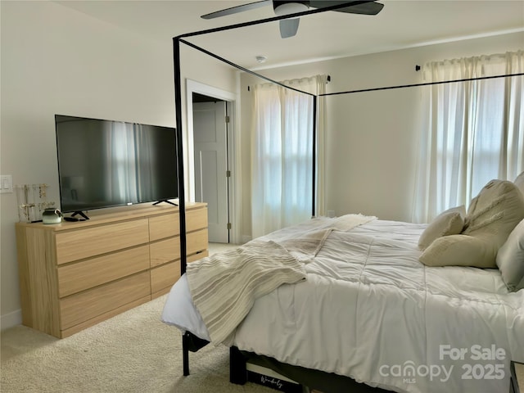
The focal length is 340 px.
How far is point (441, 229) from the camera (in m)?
2.188
